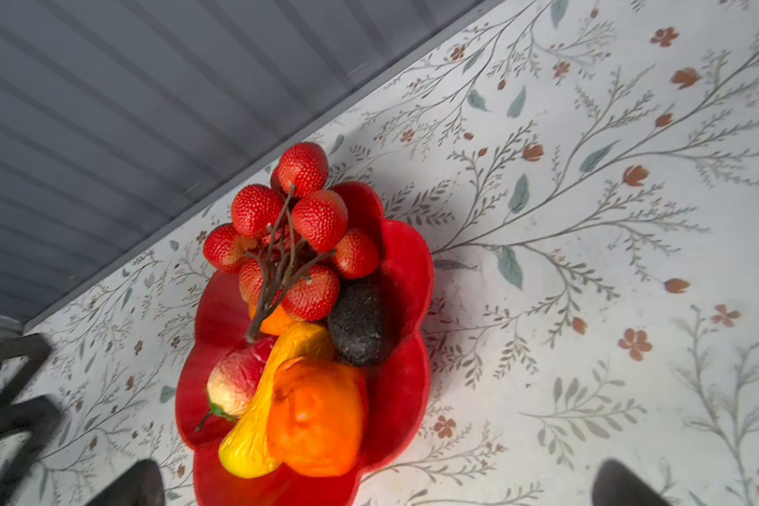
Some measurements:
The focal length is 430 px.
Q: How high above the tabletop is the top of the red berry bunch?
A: 4.6 in.
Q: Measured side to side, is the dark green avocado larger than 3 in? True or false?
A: False.
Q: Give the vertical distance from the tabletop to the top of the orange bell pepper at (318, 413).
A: 2.9 in.
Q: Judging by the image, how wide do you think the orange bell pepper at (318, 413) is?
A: 2.4 in.
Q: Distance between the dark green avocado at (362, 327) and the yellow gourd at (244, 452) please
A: 4.8 in.
